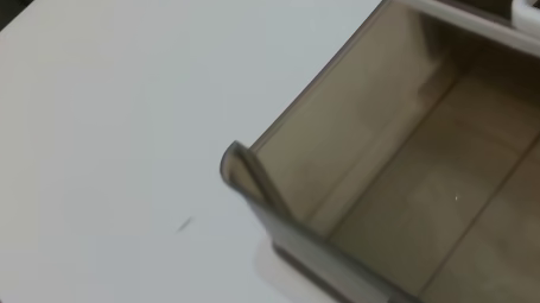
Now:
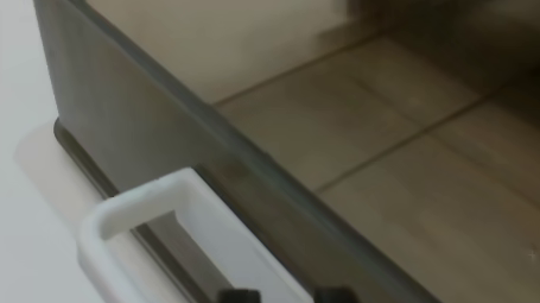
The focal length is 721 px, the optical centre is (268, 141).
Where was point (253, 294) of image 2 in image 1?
on the gripper
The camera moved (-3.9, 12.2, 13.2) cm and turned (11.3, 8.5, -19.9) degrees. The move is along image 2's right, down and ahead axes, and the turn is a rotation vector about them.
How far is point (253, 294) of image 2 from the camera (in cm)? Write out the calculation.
Same point in image 1: it moves with the camera, so can't triangulate
Depth ≈ 11.3 cm
